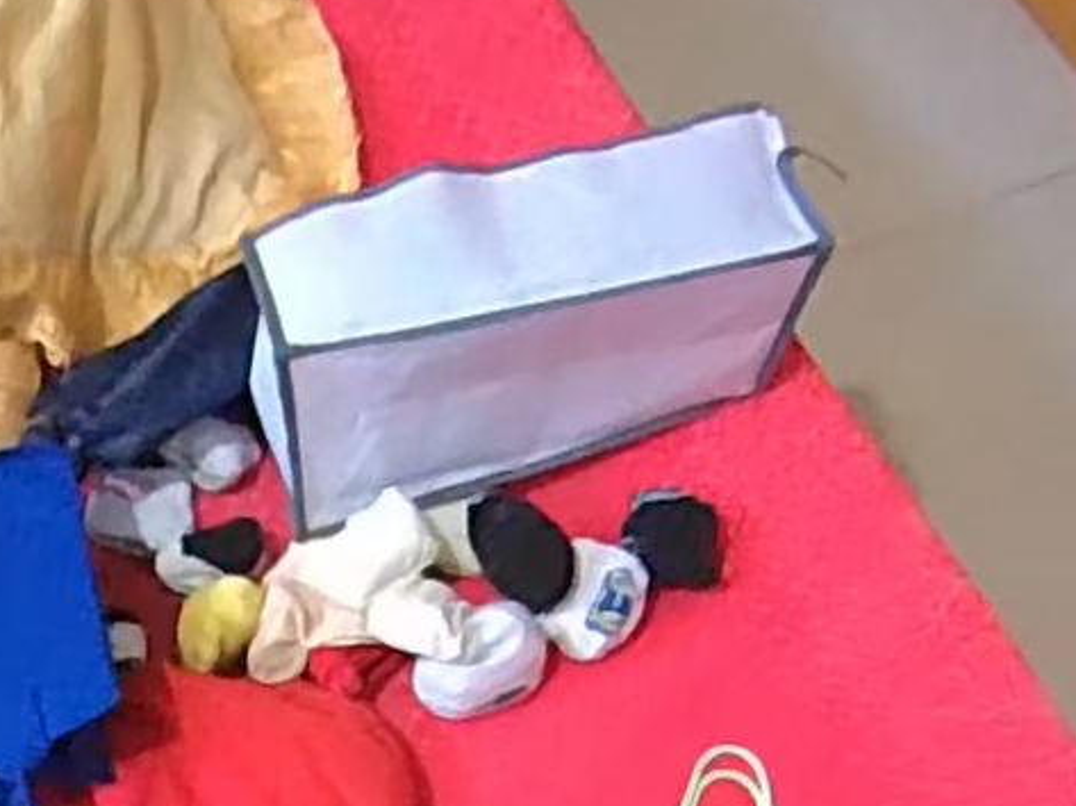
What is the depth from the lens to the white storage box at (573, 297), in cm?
94.8
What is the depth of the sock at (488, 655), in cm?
92.4
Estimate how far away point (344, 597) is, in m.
0.907
